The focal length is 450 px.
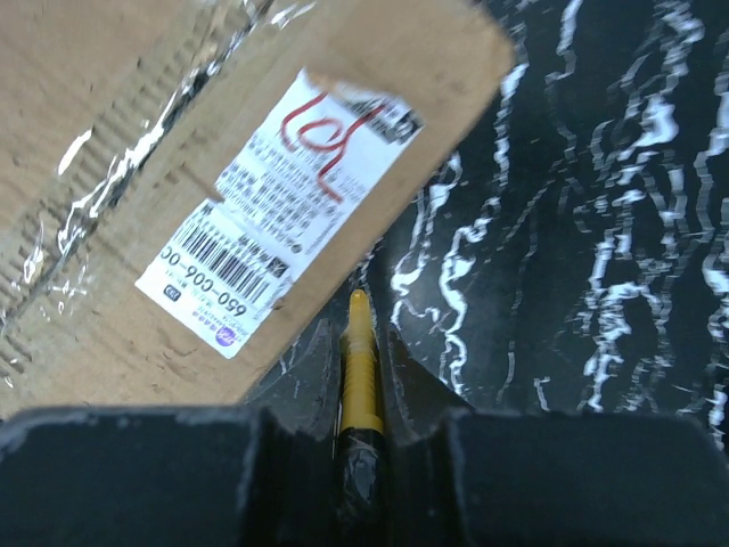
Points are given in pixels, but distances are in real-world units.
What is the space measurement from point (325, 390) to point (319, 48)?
14.4cm

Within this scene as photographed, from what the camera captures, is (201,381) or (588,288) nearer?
(201,381)

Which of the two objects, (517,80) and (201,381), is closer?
(201,381)

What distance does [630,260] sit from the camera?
14.52 inches

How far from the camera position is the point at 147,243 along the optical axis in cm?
18.2

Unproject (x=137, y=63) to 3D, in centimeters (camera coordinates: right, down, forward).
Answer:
(-9.3, -8.6, 17.7)

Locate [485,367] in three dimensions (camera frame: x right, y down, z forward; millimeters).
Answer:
(98, 75, 375)

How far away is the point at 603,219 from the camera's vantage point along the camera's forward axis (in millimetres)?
367

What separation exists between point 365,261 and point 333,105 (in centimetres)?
20.0

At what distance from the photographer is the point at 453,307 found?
37.2 cm

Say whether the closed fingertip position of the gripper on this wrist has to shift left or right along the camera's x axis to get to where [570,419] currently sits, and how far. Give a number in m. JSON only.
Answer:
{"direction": "right", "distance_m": 0.017}

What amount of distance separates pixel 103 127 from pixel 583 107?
1.138ft

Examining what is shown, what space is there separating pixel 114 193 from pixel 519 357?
0.318 metres

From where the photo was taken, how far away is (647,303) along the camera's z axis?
371 mm

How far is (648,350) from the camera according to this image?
0.373 metres

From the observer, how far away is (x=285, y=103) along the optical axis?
178 millimetres

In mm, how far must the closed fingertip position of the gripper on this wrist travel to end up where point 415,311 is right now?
227

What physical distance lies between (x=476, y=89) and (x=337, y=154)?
6.1cm

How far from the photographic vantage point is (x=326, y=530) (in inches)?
2.95

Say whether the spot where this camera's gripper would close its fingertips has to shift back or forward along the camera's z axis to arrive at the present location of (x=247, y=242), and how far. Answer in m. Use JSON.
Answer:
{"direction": "forward", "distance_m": 0.032}

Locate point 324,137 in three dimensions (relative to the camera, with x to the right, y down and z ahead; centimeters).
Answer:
(-1.8, -5.7, 17.9)

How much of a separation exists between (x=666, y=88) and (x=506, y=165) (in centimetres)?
14.6

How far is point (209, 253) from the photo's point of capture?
0.182m

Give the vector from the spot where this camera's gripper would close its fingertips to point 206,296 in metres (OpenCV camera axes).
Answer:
(-0.065, -0.012, 0.034)

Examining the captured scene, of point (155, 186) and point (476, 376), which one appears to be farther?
point (476, 376)
